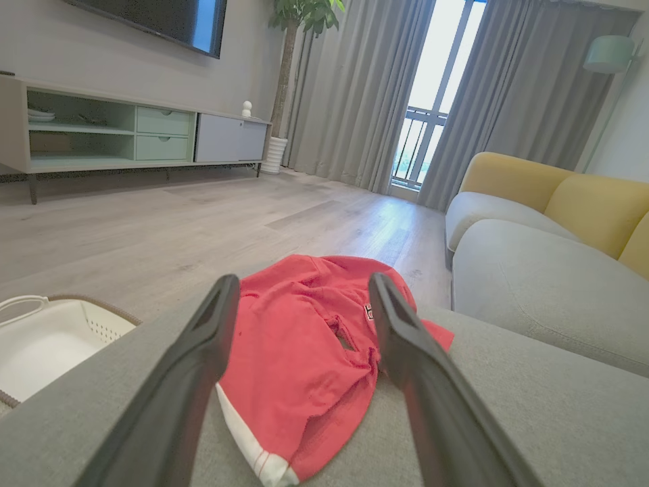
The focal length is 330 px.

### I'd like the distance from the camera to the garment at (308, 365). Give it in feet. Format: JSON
{"value_ft": 0.9}

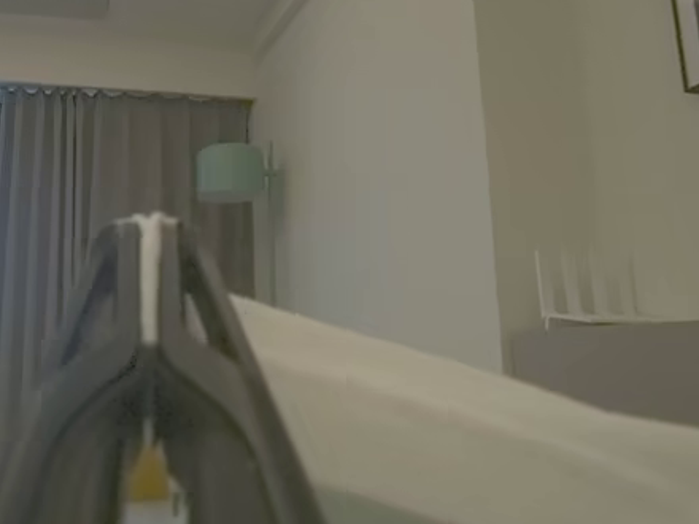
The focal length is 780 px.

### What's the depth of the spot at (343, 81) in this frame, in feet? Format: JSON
{"value_ft": 9.0}

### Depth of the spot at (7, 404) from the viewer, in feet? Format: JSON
{"value_ft": 10.0}

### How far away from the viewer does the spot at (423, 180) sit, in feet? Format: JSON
{"value_ft": 7.3}

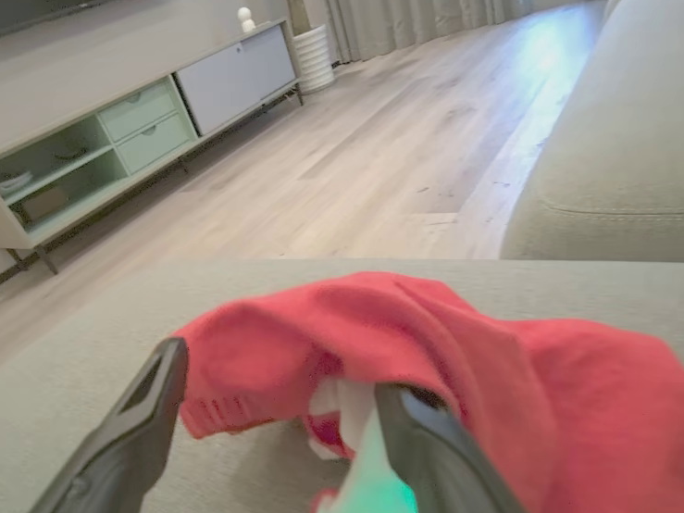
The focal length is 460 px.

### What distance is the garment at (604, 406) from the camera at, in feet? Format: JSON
{"value_ft": 0.5}

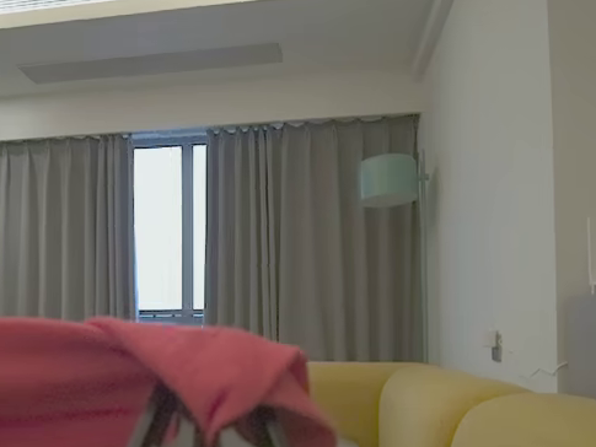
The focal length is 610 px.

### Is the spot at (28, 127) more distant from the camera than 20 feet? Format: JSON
{"value": false}

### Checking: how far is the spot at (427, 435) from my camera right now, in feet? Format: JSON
{"value_ft": 4.9}

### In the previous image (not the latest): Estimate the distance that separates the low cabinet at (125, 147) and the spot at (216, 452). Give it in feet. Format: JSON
{"value_ft": 6.6}

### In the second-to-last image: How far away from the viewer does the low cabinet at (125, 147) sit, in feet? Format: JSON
{"value_ft": 6.4}

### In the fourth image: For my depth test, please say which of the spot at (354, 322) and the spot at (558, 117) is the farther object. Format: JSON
{"value": "spot at (354, 322)"}

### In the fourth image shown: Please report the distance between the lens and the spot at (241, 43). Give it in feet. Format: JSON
{"value_ft": 11.1}

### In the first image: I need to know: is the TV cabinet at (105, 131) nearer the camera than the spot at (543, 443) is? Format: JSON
{"value": false}

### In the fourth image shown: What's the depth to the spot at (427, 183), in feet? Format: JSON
{"value_ft": 11.2}

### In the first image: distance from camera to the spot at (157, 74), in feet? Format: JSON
{"value_ft": 6.9}

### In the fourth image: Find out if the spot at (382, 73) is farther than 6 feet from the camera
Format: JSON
{"value": true}

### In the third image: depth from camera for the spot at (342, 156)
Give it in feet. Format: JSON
{"value_ft": 6.1}

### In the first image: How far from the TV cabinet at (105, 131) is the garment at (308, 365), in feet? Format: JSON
{"value_ft": 5.9}

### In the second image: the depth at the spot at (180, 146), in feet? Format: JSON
{"value_ft": 11.8}

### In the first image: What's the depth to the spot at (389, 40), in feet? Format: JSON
{"value_ft": 11.1}

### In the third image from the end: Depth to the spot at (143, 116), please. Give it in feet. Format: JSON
{"value_ft": 11.6}

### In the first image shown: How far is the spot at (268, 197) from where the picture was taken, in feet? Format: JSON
{"value_ft": 7.9}

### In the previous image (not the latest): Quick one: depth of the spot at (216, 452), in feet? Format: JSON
{"value_ft": 0.7}

